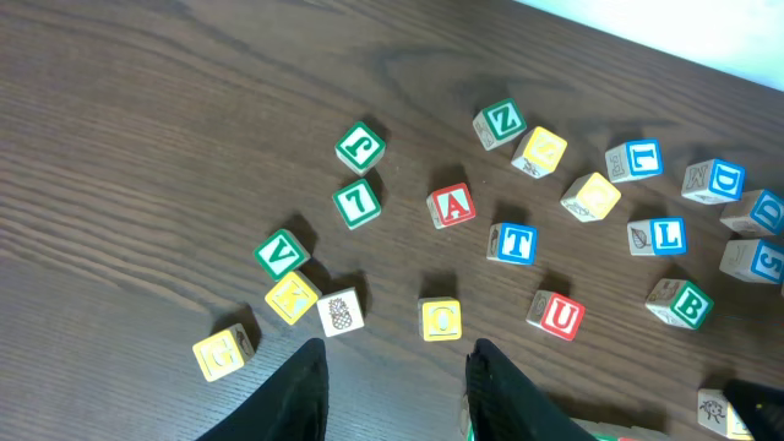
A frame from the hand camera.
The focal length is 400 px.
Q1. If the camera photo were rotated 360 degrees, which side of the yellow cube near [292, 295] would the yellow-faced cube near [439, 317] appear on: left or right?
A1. Right.

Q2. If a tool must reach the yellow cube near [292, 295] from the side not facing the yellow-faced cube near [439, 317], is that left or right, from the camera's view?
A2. Left.

